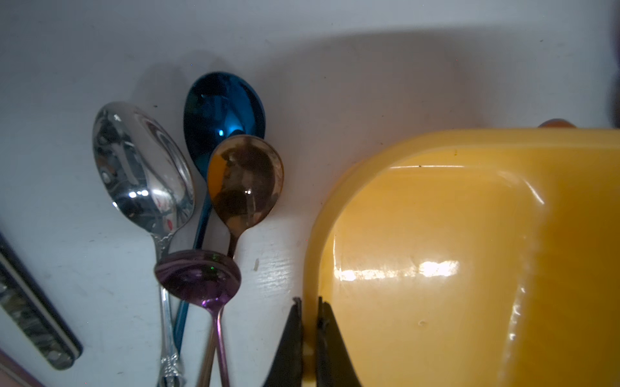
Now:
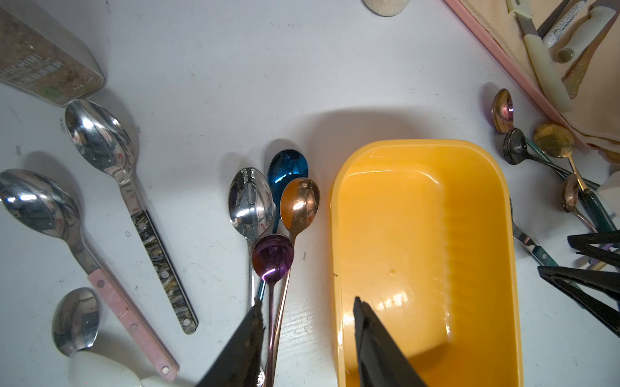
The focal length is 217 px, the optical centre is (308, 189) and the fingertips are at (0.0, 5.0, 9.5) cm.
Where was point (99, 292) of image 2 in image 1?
out of view
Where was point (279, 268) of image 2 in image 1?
[212, 299]
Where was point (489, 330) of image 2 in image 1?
out of view
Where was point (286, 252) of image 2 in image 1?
[224, 278]
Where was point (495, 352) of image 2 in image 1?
out of view
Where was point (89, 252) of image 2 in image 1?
out of view
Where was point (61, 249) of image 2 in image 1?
out of view
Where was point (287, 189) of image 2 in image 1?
[216, 159]
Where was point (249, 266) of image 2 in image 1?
[158, 281]
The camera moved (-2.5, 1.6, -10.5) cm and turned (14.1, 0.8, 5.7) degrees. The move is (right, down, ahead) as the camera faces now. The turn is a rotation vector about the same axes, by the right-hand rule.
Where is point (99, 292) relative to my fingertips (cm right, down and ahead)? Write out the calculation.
In image 1: out of view, so can't triangulate
Depth ≈ 19.0 cm
Right of the camera ≈ -18.3 cm
Down from the camera ≈ 8.4 cm
From the fingertips = (right, down, depth) − fingertips = (-18.3, 8.4, 19.0) − (0.0, 5.0, 9.5) = (-18.3, 3.4, 9.5) cm
Would the fingertips close on that exact spot? no
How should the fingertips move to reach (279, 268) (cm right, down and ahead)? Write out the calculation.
In image 1: (212, 299)
Lens distortion: small
Without the rotation = (212, 299) rotated by (-14.1, -0.8, -5.7) degrees = (206, 391)
Parallax in y = 391 − 268 = 123 px
Pixels from centre = 391 − 189 = 202 px
Depth = (focal length × move down − pixels from centre × move ahead) / parallax = (217 × 1.6 − 202 × (-10.5)) / 123 = (347.2 − (-2121)) / 123 = 2468.2 / 123 = 20.1 cm
Right of the camera ≈ -2.7 cm
Down from the camera ≈ 6.8 cm
From the fingertips = (right, down, depth) − fingertips = (-2.7, 6.8, 20.1) − (0.0, 5.0, 9.5) = (-2.7, 1.8, 10.6) cm
Would the fingertips close on that exact spot? no
